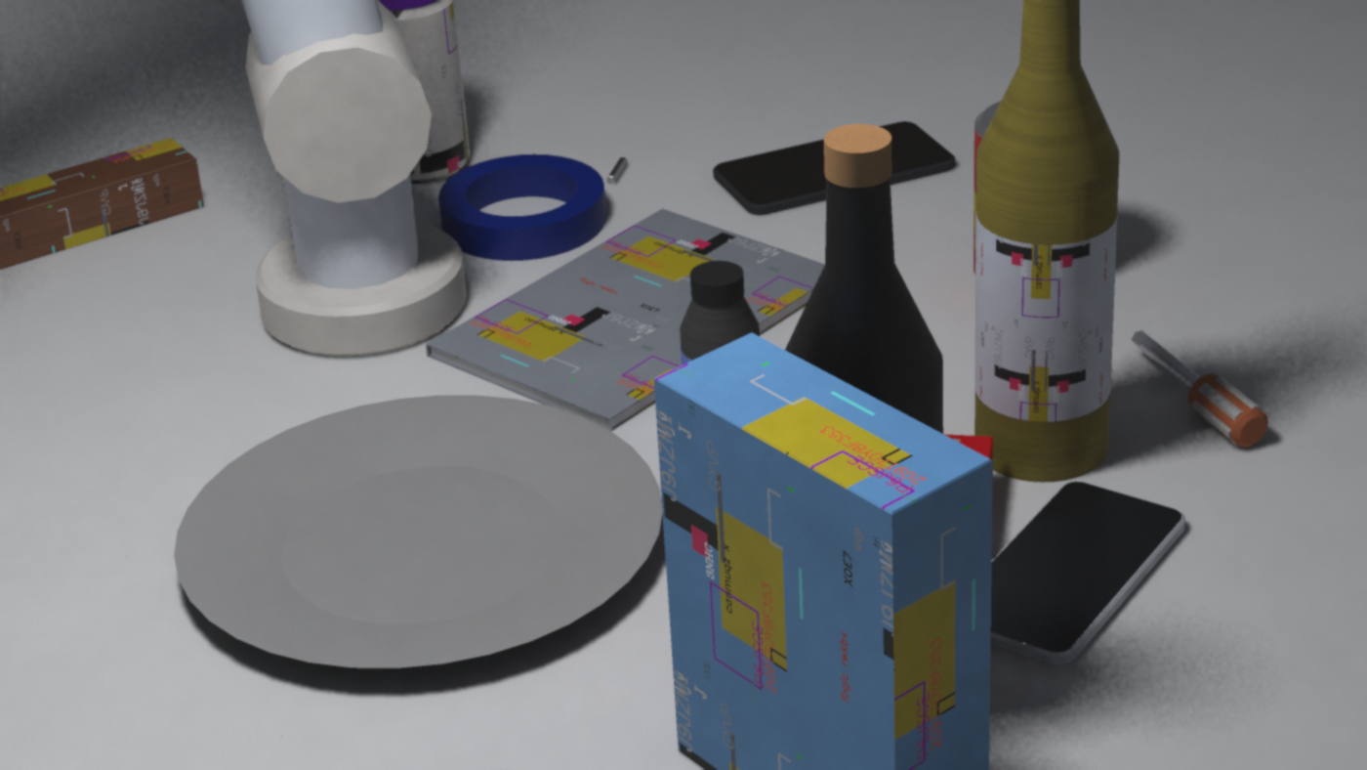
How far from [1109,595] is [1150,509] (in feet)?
0.279

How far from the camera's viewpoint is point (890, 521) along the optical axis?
1.060 meters

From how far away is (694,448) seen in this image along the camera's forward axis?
3.790ft

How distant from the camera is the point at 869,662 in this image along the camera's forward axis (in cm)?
111.0

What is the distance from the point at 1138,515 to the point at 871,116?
553 mm

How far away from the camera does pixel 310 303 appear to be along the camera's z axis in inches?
63.34

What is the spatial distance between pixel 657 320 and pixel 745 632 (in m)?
0.470

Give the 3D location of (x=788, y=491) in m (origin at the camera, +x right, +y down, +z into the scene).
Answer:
(0.045, 0.046, 1.110)

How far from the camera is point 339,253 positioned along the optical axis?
1.610 meters

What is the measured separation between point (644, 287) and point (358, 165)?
0.207 metres

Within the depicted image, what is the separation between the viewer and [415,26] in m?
1.761

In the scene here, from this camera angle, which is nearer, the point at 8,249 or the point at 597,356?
the point at 597,356

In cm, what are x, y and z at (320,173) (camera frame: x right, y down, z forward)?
(-21.8, -12.7, 156.0)

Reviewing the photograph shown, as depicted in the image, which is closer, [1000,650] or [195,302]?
[1000,650]

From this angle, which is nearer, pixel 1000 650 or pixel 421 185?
pixel 1000 650

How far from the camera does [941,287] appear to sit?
5.437 feet

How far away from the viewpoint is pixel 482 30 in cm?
205.6
